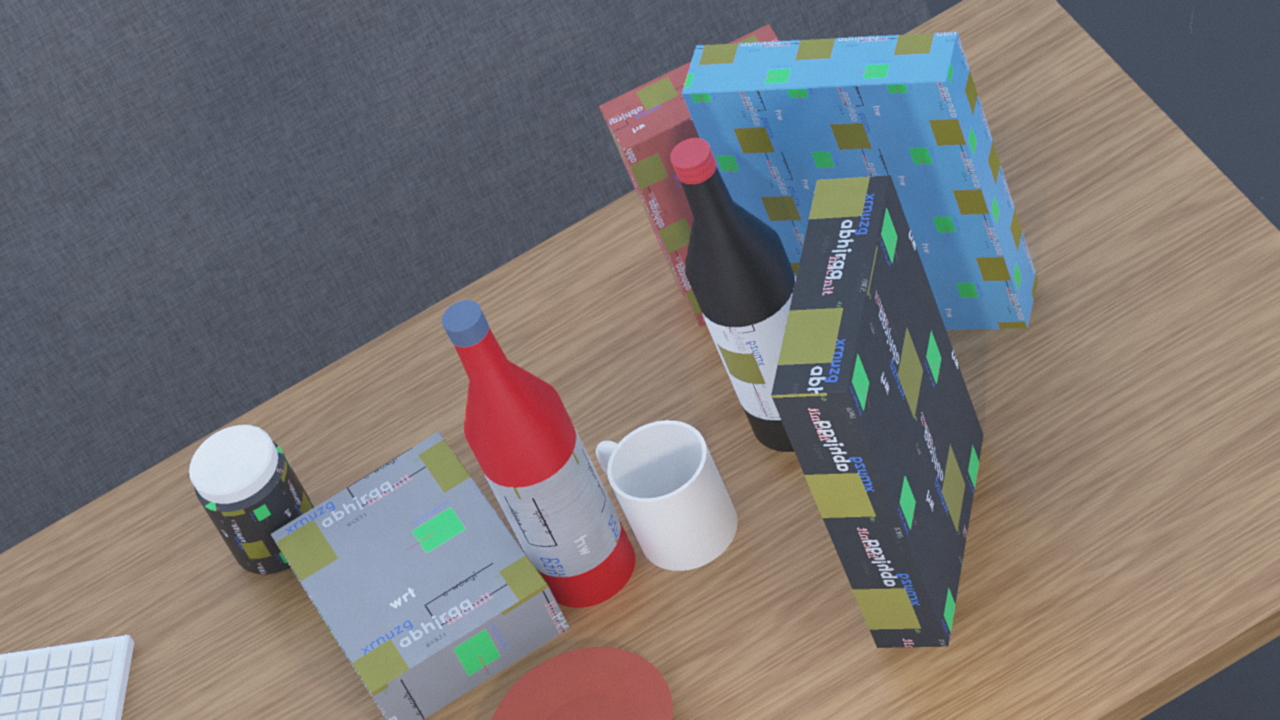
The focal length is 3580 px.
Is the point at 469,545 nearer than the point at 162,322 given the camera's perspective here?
Yes

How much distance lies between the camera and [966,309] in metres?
2.794

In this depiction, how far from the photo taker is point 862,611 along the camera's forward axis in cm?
260.2

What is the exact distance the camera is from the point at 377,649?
270.1 cm

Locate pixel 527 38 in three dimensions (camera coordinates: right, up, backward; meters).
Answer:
(-0.105, 0.300, -3.334)

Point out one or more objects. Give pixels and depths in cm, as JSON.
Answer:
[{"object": "mug", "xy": [671, 494], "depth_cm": 267.7}, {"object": "bottle", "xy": [737, 286], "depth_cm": 264.8}]

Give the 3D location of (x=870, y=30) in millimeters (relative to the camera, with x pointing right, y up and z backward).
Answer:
(226, 323, -3511)

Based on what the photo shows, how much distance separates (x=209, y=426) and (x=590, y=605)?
2.668 ft

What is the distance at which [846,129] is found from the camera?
8.737ft

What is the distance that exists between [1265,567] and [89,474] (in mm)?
1293

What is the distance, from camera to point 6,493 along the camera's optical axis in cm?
339.4

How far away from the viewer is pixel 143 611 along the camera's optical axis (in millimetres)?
2880

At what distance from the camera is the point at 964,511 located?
267.5 centimetres

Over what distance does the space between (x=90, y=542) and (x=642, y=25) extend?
78.4 cm

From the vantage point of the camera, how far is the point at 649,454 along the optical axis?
2748 millimetres

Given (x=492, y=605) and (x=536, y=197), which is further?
(x=536, y=197)

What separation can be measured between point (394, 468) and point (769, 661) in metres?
0.359

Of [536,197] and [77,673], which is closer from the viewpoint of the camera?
[77,673]
